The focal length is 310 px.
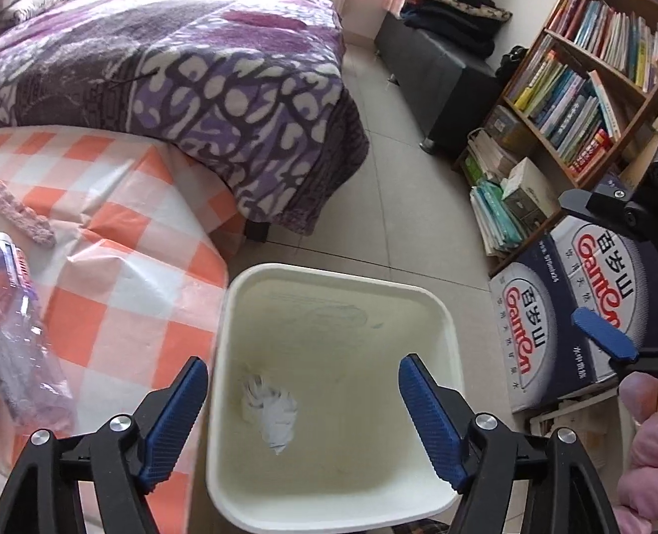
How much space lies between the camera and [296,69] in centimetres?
35.6

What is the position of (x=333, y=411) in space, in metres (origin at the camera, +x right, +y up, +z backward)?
(0.011, -0.228, -0.450)

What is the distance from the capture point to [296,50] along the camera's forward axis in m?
0.40

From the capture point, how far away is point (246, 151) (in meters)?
0.36

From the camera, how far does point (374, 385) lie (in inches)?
16.56

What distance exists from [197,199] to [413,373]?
1.335ft

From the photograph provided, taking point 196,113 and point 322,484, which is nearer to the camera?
point 196,113

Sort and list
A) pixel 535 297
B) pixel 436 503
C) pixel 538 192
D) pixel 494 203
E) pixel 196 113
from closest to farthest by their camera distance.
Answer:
1. pixel 436 503
2. pixel 196 113
3. pixel 535 297
4. pixel 538 192
5. pixel 494 203

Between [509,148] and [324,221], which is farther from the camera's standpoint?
[509,148]

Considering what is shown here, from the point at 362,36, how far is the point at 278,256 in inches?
84.42

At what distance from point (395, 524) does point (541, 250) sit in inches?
26.72

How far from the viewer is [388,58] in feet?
5.01

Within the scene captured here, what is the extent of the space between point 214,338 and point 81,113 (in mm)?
410

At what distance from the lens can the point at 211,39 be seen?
36.1 cm

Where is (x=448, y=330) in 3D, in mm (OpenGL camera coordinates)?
(128, -66, -304)

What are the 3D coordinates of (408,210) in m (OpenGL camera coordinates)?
(0.226, 0.160, -0.844)

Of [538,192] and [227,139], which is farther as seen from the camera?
[538,192]

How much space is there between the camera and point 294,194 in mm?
441

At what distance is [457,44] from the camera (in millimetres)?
1133

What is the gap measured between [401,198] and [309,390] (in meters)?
0.62

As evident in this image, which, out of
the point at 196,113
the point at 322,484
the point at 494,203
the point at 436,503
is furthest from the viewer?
the point at 494,203

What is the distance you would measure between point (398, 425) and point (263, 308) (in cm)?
22.2

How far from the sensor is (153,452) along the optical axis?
5.8cm
